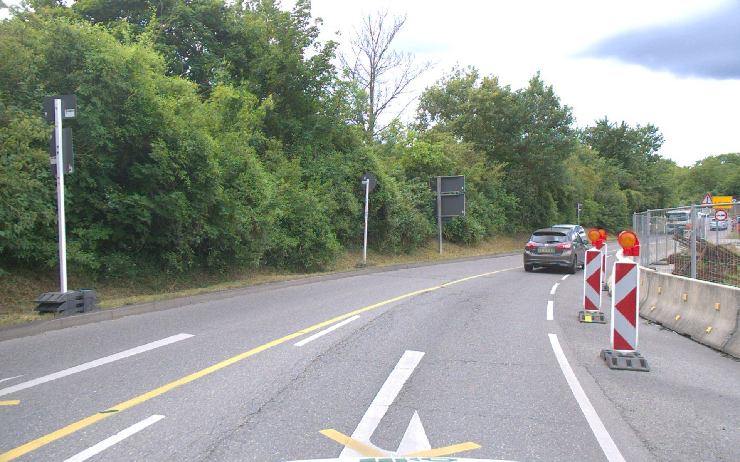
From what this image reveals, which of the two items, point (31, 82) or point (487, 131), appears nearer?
point (31, 82)

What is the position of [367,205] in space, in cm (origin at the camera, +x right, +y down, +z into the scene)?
(-29, -72, 2120)

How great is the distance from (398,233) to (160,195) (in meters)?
14.2

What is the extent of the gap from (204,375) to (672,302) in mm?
8112

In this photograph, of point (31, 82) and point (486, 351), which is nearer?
point (486, 351)

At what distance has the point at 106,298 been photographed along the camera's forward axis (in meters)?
11.4

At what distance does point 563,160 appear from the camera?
49106 mm

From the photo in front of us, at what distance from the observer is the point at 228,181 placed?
15935mm

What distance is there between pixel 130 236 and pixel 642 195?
214ft

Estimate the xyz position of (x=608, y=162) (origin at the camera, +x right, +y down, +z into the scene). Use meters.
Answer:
(22.79, -6.04, 61.07)

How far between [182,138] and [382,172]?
12312mm

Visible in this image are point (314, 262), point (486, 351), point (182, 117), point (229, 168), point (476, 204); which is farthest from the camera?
point (476, 204)

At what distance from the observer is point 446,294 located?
47.3ft

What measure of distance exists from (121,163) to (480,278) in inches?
425

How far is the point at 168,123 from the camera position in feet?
38.6

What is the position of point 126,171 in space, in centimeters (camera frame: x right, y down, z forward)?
(-507, -109, 1265)

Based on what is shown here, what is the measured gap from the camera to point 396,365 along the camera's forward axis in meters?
7.02

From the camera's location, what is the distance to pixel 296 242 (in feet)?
56.8

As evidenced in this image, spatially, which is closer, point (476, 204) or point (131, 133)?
point (131, 133)

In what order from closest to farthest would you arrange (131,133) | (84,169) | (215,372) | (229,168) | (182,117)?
(215,372)
(84,169)
(131,133)
(229,168)
(182,117)

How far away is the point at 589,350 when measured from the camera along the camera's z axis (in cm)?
828

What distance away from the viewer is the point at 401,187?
2625 cm

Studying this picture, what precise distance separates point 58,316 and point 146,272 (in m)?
4.52
